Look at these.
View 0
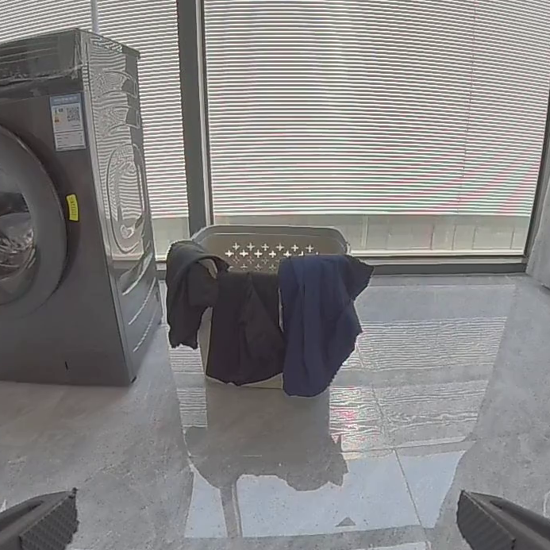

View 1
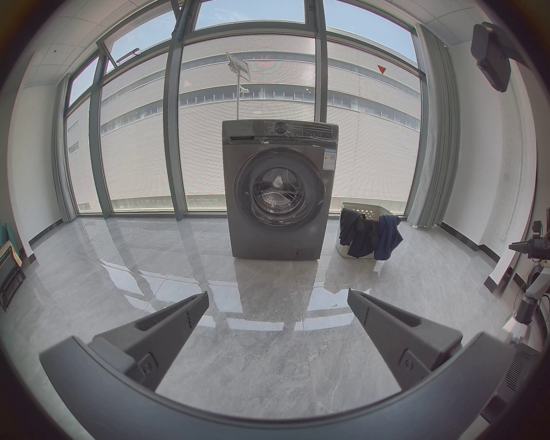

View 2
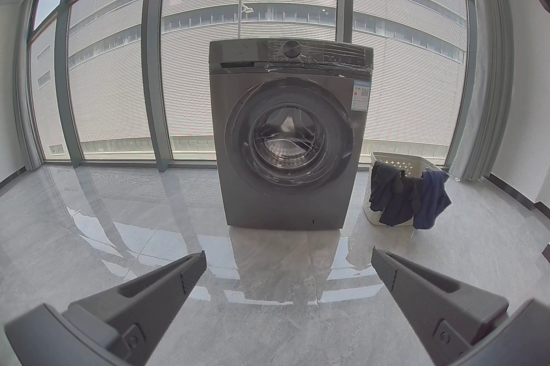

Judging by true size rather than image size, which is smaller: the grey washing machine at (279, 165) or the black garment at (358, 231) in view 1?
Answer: The black garment.
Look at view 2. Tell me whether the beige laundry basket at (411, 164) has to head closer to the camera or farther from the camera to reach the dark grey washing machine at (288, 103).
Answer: Closer.
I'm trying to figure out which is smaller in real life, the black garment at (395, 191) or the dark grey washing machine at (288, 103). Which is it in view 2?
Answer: The black garment.
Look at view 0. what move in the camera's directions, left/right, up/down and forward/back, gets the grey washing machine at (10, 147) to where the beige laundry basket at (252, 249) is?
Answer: Right: 19.2 in, down: 7.0 in, forward: 15.6 in.
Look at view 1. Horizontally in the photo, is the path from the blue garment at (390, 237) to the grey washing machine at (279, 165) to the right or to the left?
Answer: Left.
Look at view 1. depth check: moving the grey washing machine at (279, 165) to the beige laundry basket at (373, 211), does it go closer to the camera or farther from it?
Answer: Farther.
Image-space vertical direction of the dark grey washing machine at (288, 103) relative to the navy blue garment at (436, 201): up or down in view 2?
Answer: Up.
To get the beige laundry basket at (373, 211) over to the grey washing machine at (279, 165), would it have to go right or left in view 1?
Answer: Left.
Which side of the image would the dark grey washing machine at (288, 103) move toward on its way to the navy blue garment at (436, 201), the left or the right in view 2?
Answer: Right.
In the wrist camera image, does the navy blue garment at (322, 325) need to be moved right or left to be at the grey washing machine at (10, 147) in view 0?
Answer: Left.
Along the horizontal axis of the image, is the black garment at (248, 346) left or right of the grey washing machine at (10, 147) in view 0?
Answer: Right.
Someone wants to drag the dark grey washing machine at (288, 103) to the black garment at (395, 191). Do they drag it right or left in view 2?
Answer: Right.
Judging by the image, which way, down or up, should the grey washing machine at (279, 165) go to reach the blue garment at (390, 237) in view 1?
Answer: Down.
